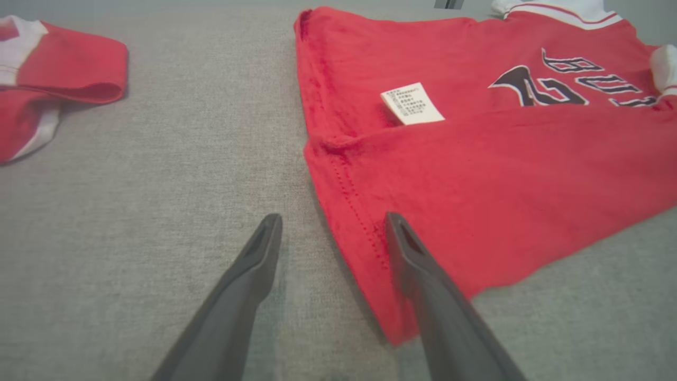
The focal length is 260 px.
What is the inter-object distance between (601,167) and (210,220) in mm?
212

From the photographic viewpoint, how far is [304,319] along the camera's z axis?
103 millimetres

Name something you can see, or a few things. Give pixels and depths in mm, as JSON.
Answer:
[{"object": "garment", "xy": [476, 174], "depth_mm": 130}]

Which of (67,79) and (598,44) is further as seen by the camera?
(598,44)

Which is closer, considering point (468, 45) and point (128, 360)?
point (128, 360)

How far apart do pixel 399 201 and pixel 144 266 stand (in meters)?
0.12

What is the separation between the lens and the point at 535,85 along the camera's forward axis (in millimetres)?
183

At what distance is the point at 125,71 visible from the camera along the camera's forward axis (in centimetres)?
17.6

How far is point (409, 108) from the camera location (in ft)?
0.48

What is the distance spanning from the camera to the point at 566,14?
249 millimetres

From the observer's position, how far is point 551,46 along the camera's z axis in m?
0.22

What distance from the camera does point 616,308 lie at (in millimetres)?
113

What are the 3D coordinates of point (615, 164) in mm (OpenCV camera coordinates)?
(161, -22, 142)

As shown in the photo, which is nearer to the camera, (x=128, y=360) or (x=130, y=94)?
(x=128, y=360)

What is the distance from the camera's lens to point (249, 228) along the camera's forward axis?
12.0cm

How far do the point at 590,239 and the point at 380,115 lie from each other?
126mm

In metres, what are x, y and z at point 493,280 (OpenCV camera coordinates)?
(0.066, 0.034, 0.108)

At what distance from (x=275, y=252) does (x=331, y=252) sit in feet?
0.11
